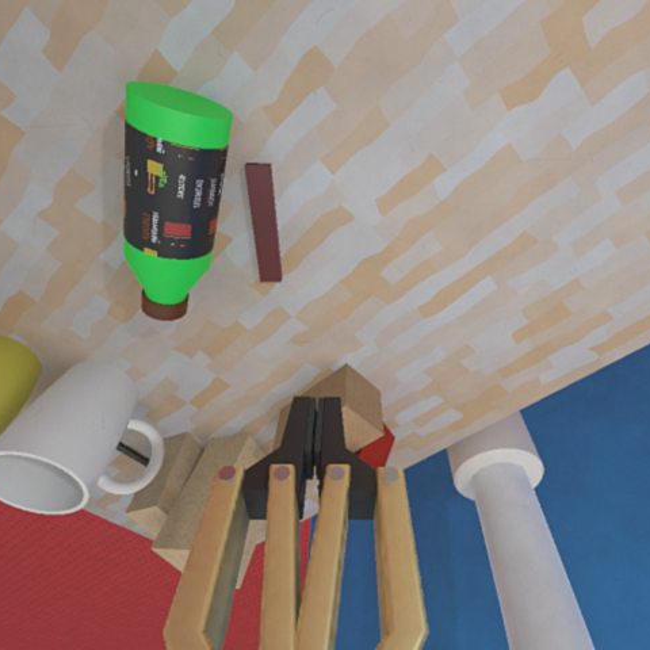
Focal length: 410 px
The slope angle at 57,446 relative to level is 89°.
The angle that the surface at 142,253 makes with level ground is 15°.
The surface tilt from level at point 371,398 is 90°.
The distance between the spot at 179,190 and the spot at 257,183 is 55 millimeters.
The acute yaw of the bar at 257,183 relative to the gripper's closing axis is 90°.
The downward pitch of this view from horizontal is 55°.
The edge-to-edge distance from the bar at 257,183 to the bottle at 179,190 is 13 millimeters.
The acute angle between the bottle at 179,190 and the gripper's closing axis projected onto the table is 73°.
